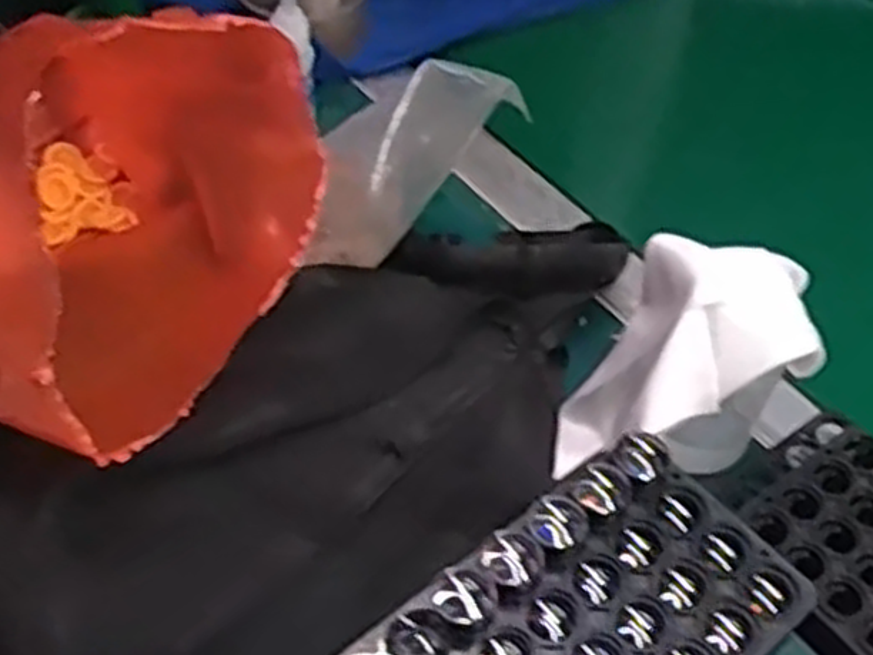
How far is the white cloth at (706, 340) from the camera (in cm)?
50.8
